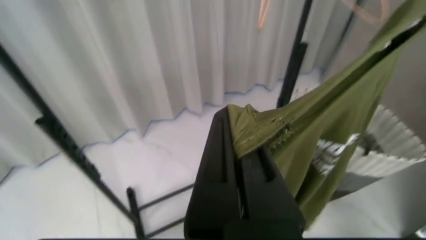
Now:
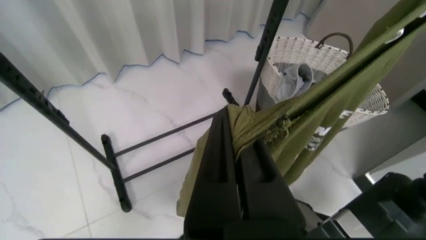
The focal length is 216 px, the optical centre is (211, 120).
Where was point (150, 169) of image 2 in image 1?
[173, 225]
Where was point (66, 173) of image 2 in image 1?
[91, 228]
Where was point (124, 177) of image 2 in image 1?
[146, 232]
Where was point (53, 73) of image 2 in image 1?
[89, 129]
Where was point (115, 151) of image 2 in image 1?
[139, 205]
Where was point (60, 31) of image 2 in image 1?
[99, 93]
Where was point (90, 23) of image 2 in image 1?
[125, 86]
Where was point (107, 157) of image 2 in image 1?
[131, 210]
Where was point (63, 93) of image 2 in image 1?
[95, 150]
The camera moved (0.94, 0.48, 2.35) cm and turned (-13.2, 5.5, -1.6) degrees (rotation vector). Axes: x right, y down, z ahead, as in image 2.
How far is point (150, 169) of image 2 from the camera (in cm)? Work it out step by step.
In image 1: (173, 225)
Lens distortion: small
With the camera's turn undone = (173, 225) rotated by (13.2, -5.5, 1.6) degrees = (153, 169)
Shift in x = 153 - 150 = 3 px, too small to triangulate
Depth ≈ 106.1 cm
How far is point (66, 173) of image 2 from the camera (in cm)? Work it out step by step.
In image 1: (91, 228)
Lens distortion: small
With the camera's turn undone = (91, 228) rotated by (13.2, -5.5, 1.6) degrees = (71, 172)
Shift in x = 71 - 66 = 5 px, too small to triangulate
Depth ≈ 102.8 cm
